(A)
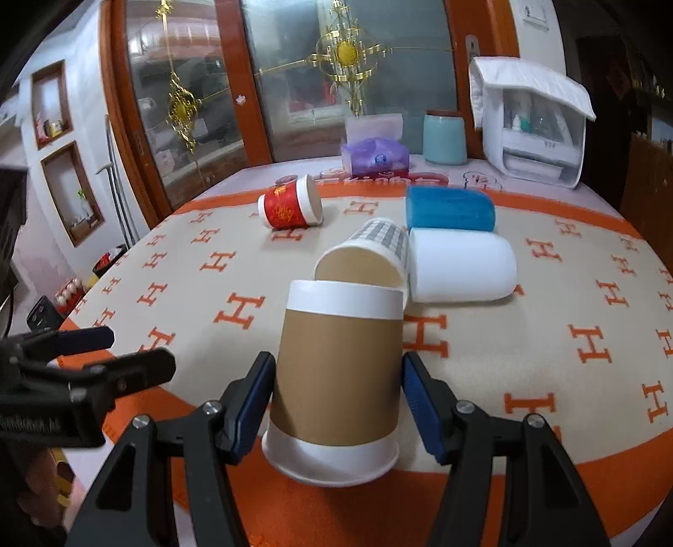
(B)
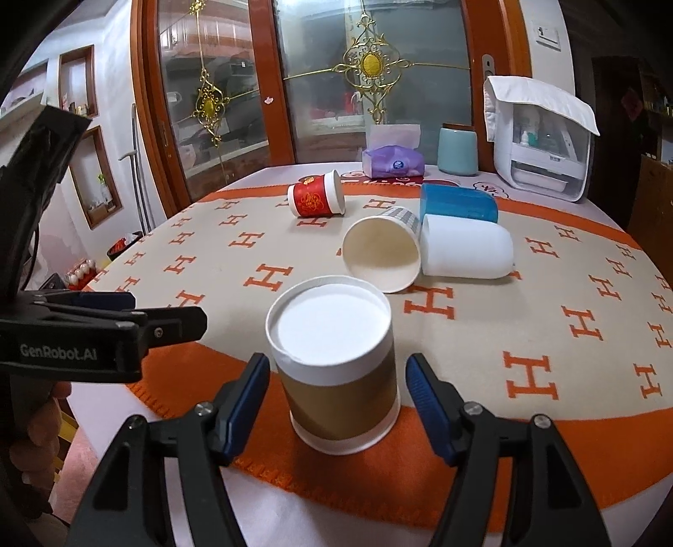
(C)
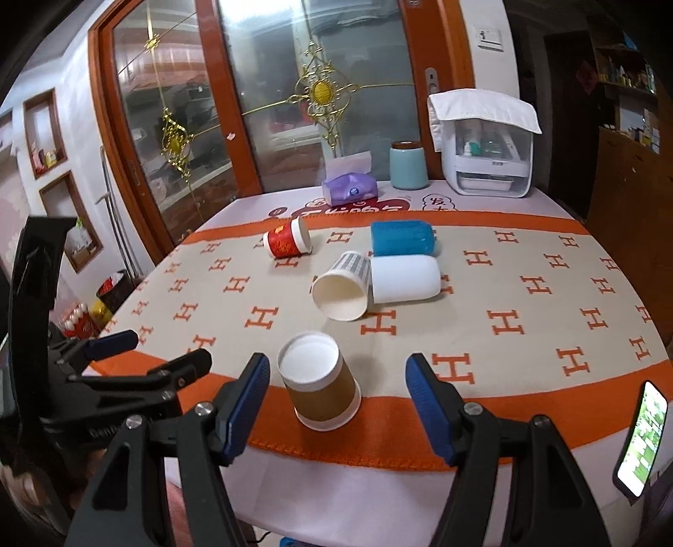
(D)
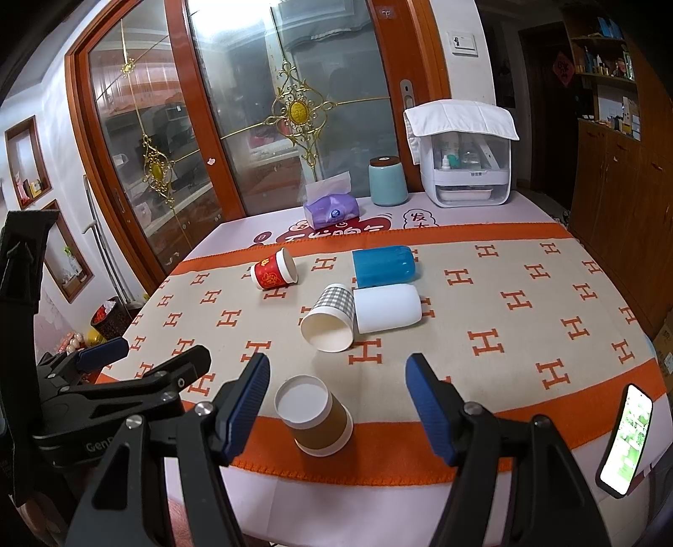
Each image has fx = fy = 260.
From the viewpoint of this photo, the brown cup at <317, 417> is 21 centimetres away.
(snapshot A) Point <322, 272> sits 19 centimetres from the camera.
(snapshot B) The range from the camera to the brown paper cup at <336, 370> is 9 centimetres.
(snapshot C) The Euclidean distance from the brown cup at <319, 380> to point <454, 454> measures 14 centimetres.
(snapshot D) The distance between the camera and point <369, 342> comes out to 36 centimetres.
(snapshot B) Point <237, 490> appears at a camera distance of 11 centimetres.
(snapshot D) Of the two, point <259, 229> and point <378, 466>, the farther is point <259, 229>.
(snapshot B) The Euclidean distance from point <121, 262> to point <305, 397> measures 54 centimetres.
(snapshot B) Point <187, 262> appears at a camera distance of 34 centimetres.
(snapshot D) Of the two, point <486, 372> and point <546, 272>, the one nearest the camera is point <486, 372>.
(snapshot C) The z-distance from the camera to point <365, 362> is 29 centimetres.
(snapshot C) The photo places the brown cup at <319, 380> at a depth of 19 centimetres.
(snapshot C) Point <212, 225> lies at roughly 74 centimetres from the camera.
